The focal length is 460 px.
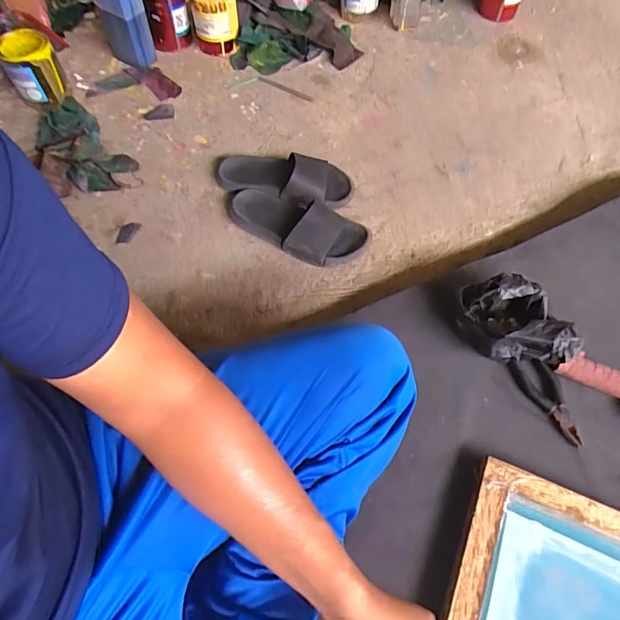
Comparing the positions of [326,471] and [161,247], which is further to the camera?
[161,247]

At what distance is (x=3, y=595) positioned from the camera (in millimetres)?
329

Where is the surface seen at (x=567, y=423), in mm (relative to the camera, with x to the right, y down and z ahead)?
(383, 168, 677)

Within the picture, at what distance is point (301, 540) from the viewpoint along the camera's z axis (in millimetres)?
413

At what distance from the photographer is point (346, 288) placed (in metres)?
0.835

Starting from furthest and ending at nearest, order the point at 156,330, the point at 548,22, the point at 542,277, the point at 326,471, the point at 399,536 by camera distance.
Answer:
the point at 548,22 > the point at 542,277 > the point at 399,536 > the point at 326,471 > the point at 156,330

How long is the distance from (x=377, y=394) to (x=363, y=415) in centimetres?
3.2

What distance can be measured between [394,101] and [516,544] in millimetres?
922

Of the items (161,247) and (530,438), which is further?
(161,247)

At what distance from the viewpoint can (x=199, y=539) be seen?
0.494 meters

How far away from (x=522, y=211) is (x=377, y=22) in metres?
0.629

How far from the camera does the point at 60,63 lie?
1002mm

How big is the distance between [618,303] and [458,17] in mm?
881

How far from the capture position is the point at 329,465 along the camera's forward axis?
541 millimetres

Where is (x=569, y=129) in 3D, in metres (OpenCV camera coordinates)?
(0.594, -0.415, 1.015)

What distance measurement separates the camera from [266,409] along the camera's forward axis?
53.4 cm

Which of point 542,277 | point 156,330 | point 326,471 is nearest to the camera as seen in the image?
point 156,330

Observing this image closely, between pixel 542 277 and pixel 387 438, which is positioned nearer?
pixel 387 438

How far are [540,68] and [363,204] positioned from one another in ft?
2.118

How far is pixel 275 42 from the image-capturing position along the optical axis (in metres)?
1.048

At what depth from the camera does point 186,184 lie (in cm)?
92.3

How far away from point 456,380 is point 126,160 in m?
0.757

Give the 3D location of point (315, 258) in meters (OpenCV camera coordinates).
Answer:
(0.012, -0.095, 0.839)
